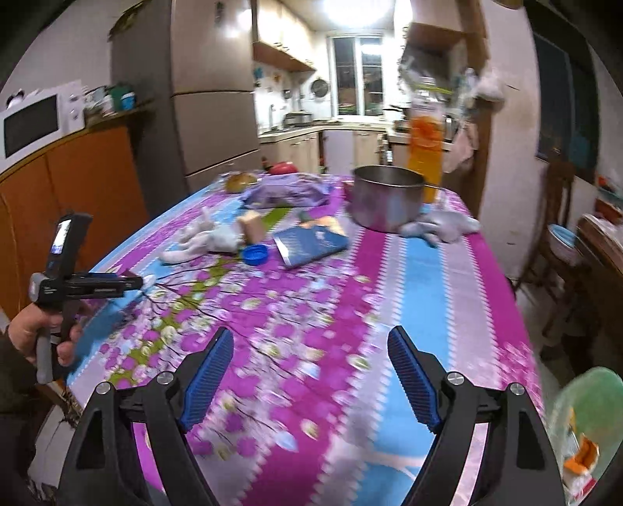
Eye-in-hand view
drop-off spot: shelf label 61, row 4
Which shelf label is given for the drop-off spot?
Shelf label 61
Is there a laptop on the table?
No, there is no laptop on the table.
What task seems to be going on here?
Someone seems to be using hand-held grippers to handle or tidy the things on a kitchen table.
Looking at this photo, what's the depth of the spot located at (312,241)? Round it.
33 centimeters
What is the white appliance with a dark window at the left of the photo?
It looks like a microwave oven.
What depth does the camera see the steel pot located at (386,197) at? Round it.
36 centimeters
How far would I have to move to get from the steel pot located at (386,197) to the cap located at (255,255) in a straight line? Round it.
22 centimeters
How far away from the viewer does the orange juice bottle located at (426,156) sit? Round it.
44 centimeters
